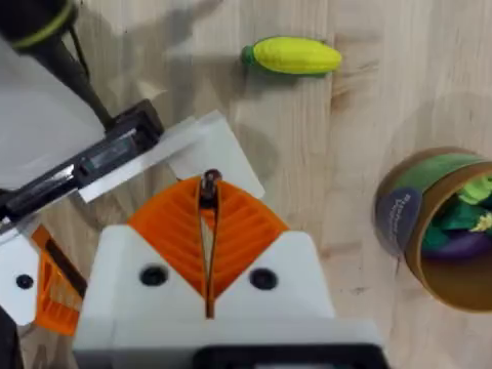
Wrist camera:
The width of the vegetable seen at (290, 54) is 0.033 metres.
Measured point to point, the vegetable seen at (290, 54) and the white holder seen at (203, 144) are 0.180 metres apart.
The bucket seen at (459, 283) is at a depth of 0.366 metres.
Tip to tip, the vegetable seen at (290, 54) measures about 0.092 metres.
